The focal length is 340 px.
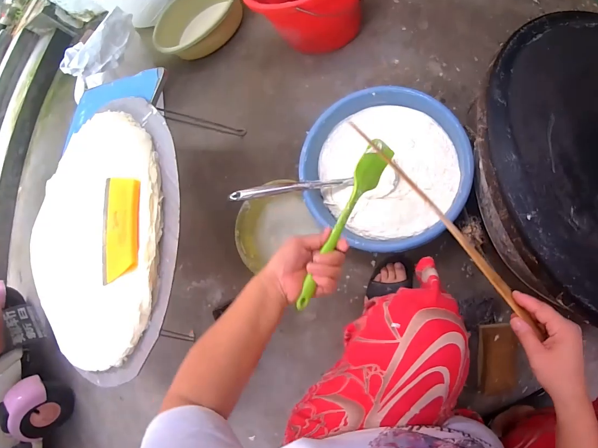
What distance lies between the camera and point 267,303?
41.0cm

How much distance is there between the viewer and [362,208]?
67.4cm

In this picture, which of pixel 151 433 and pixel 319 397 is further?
pixel 319 397

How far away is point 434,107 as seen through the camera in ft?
1.98

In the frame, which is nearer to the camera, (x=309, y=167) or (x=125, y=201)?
(x=125, y=201)

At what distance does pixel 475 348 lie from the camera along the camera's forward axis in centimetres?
62.0

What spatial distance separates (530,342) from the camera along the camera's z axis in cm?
28.1

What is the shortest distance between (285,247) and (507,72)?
436mm

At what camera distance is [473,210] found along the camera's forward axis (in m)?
0.62

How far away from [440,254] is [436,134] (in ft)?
0.88

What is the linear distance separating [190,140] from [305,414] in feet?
2.77

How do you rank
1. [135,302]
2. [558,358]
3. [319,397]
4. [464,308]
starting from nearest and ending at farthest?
1. [558,358]
2. [319,397]
3. [135,302]
4. [464,308]

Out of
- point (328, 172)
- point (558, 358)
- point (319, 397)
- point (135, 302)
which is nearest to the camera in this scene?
point (558, 358)

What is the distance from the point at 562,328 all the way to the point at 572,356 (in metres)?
0.04

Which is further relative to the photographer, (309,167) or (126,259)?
(309,167)

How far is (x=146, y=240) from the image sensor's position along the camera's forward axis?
0.49 meters

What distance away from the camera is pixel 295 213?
0.79 metres

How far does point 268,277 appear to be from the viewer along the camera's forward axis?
429 mm

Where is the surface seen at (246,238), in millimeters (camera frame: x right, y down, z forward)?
(-124, 32, 785)

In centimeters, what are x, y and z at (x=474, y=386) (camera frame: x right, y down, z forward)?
(37.4, 36.0, 59.9)

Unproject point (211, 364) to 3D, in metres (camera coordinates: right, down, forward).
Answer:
(-0.103, 0.154, 0.345)

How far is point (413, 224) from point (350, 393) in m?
0.40

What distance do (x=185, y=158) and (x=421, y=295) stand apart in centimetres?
84.7
